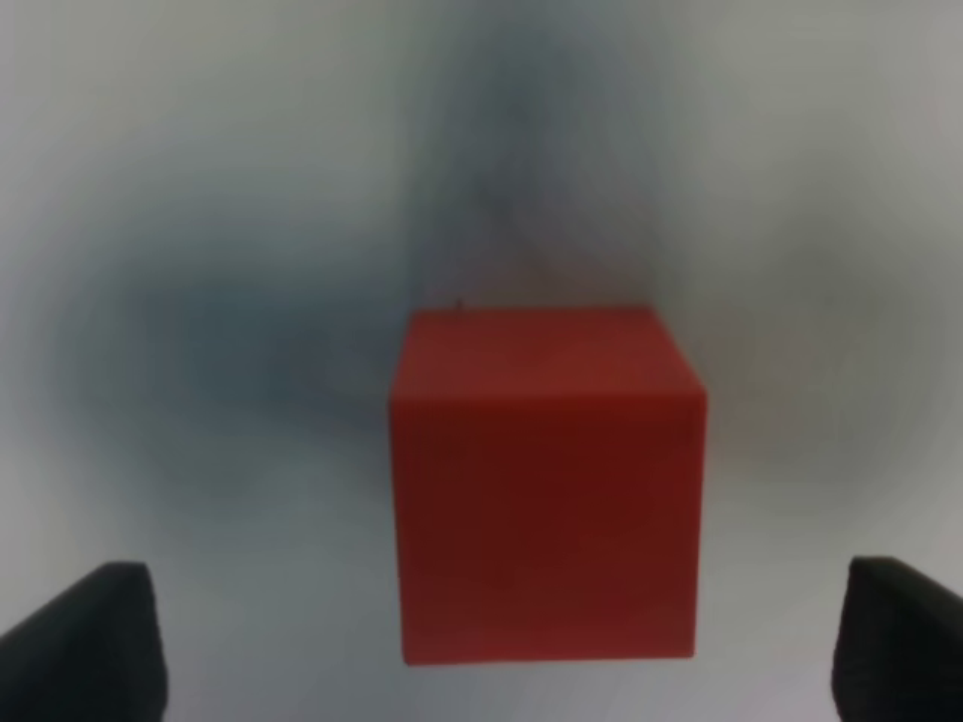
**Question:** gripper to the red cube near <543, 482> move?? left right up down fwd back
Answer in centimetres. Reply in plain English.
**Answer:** Approximately 0.5 centimeters to the right, 0.6 centimeters up and 1.8 centimeters forward.

